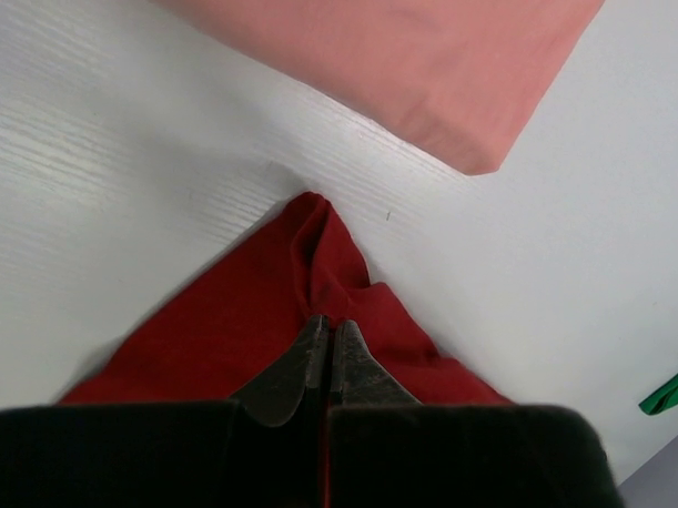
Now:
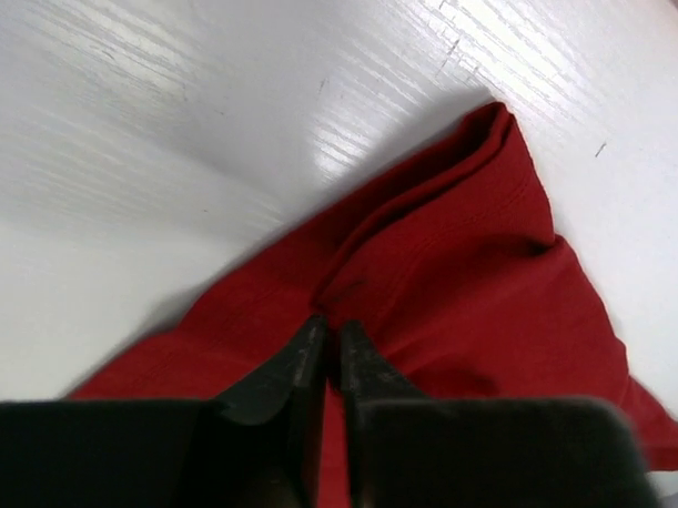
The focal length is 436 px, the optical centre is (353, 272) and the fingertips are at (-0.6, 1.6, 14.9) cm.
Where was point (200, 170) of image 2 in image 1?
[114, 253]
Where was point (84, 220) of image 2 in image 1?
[30, 295]
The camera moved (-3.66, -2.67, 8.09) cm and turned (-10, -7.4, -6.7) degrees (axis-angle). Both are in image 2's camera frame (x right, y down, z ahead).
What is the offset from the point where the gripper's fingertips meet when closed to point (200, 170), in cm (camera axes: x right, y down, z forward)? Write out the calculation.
In image 1: (114, 253)
Lens distortion: small, but the point shifts too little to triangulate reliably
Depth by eye ≈ 14.5 cm
Right of the camera = (x - centre x) × depth / focal length = (200 - 353) × 14.5 / 436 = -5.1 cm
Down from the camera = (y - centre y) × depth / focal length = (170 - 272) × 14.5 / 436 = -3.4 cm
Offset = (right, down, depth) - fingertips = (-5.1, -3.4, 14.5) - (-0.6, 1.6, 14.9) = (-4.5, -5.0, -0.4) cm
Would closing now pinch that exact spot? no
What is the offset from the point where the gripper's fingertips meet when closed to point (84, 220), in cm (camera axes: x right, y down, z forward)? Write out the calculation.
In image 1: (30, 295)
Lens distortion: small
Corrected for the turn = (30, 295) rotated by (10, 7.4, 6.7) degrees = (110, 188)
Disparity in y = 188 - 220 = -32 px
Pixels from centre = 188 - 272 = -84 px
Depth = (focal length × move down - pixels from centre × move ahead) / disparity = (436 × (-2.67) - (-84) × 8.09) / (-32) = (-1164.12 - (-679.56)) / (-32) = -484.56 / (-32) = 15.1 cm
Right of the camera = (x - centre x) × depth / focal length = (84 - 353) × 15.1 / 436 = -9.3 cm
Down from the camera = (y - centre y) × depth / focal length = (220 - 272) × 15.1 / 436 = -1.8 cm
Offset = (right, down, depth) - fingertips = (-9.3, -1.8, 15.1) - (-0.6, 1.6, 14.9) = (-8.7, -3.4, 0.2) cm
Would closing now pinch that exact spot? no
